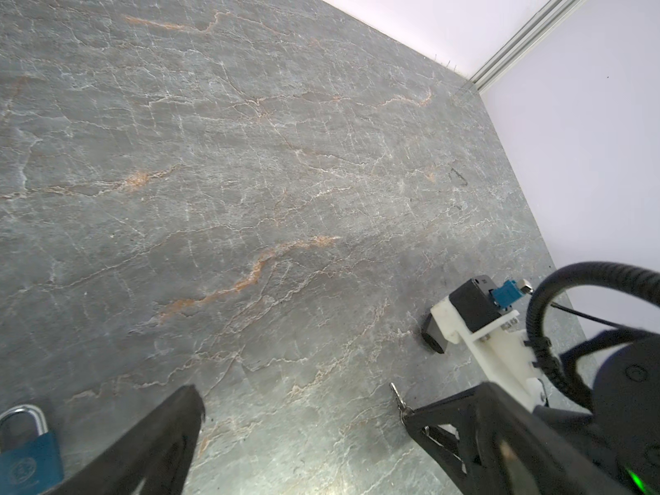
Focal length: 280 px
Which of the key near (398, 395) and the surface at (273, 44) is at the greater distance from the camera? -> The surface at (273, 44).
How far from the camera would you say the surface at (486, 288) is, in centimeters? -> 20.8 cm.
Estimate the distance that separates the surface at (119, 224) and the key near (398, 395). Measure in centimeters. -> 27.2 cm.
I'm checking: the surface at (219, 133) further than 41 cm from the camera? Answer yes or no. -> No.
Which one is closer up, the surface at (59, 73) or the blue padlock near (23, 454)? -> The blue padlock near (23, 454).
